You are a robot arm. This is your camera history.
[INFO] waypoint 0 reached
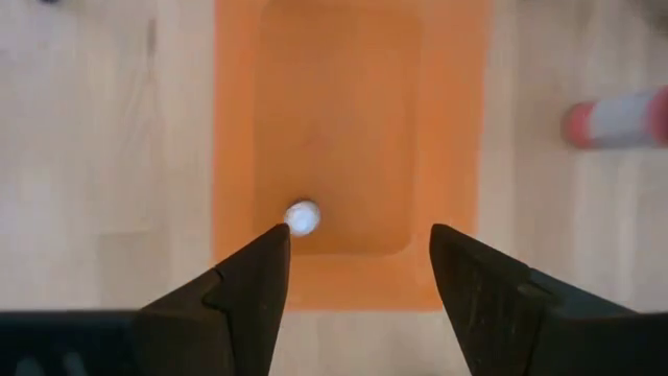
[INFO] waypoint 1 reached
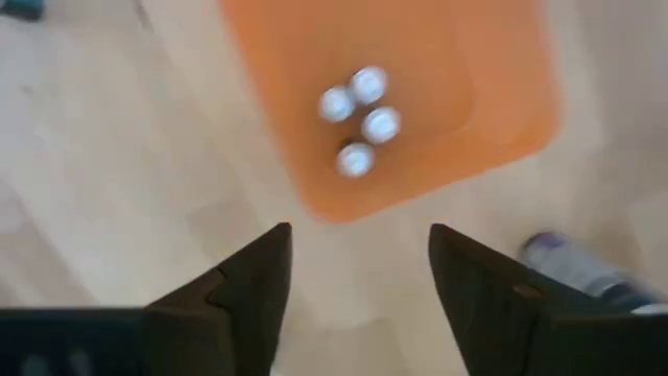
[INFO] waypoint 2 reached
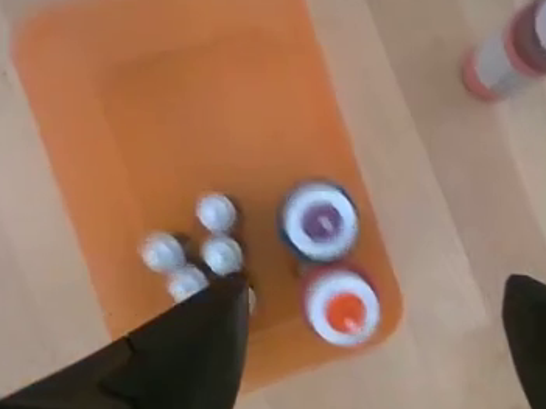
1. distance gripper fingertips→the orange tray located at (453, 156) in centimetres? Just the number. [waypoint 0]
14.6
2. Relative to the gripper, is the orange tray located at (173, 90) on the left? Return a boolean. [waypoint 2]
true
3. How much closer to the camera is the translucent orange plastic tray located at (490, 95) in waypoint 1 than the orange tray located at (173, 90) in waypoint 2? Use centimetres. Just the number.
6.7
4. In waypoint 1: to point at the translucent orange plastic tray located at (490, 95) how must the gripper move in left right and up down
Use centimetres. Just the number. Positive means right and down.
[8.8, -3.6]
